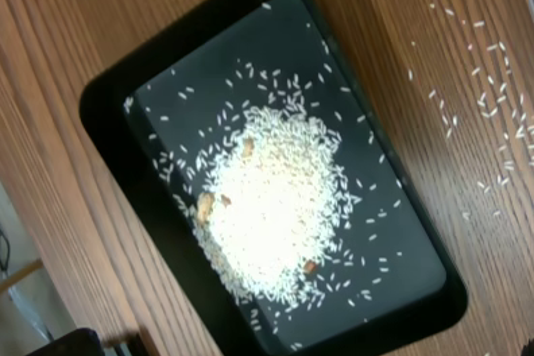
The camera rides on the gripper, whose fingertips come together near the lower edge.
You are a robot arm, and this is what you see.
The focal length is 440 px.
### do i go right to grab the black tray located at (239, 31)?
no

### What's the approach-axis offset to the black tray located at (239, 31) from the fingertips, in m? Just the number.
0.269

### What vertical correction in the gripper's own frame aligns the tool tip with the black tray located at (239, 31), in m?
0.042 up

